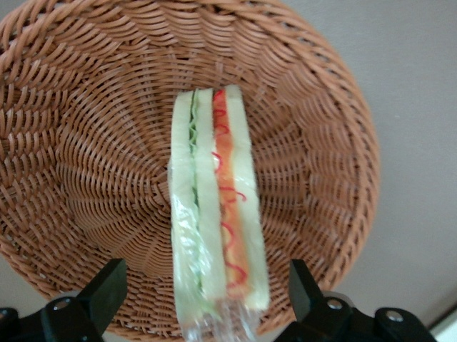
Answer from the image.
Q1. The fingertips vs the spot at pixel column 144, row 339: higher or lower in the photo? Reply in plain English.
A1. The fingertips are higher in the photo.

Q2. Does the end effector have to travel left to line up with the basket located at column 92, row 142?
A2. yes

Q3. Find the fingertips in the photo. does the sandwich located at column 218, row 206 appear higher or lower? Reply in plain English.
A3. The sandwich located at column 218, row 206 is higher in the photo.

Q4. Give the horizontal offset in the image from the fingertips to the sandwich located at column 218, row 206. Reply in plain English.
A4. The lateral shift required before the jaws line up with the sandwich located at column 218, row 206 is 6 millimeters to the right.

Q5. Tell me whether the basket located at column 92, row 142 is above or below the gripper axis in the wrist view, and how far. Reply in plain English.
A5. On the wrist cam picture, the basket located at column 92, row 142 is away from where the fingers aim, vertically, by 68 millimeters up.

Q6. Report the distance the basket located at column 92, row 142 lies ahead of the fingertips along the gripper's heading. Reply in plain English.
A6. The forward distance from the fingertips along the tool axis to the basket located at column 92, row 142 is 76 millimeters.

